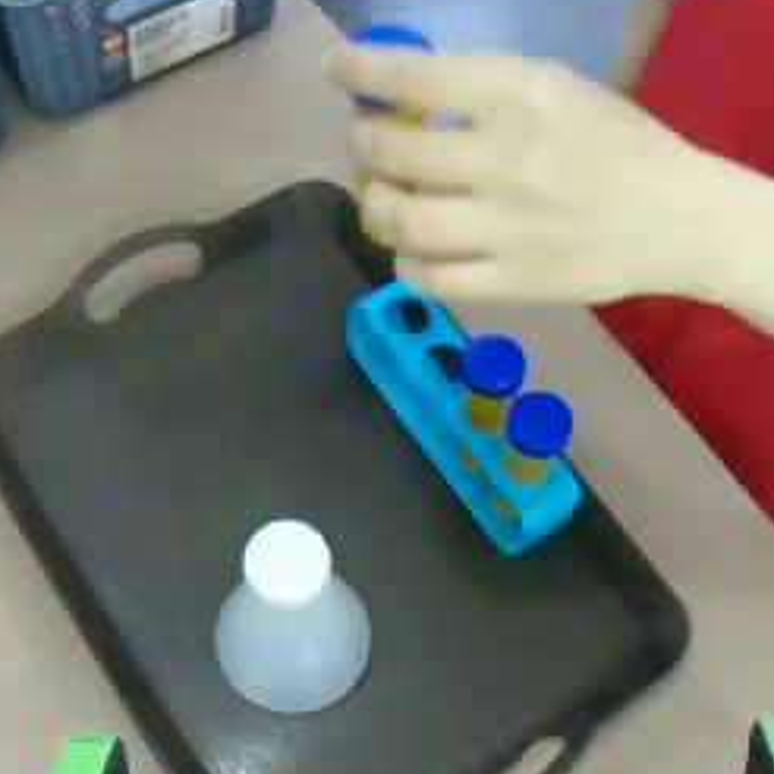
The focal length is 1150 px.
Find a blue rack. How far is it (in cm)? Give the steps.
Location: (404, 338)
Edge pixels: (367, 297), (553, 531)
Apparent size = sqrt((553 - 367)^2 + (531 - 297)^2) = 299 px
Real size ≈ 17.2 cm
Depth = focal length * real size / apparent size = 1150 * 17.2 / 299 = 66.2 cm
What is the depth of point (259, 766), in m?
0.593
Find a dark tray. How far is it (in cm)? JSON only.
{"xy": [165, 426], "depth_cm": 67.7}
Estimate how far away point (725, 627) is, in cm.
65.2
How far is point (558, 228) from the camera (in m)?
0.408
